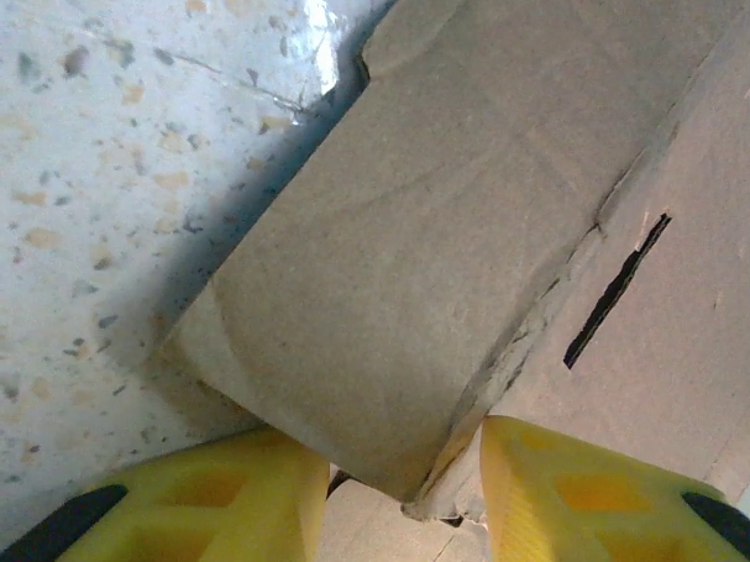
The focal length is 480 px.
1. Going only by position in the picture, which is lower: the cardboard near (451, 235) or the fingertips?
the fingertips
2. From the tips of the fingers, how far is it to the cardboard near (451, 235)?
approx. 45mm
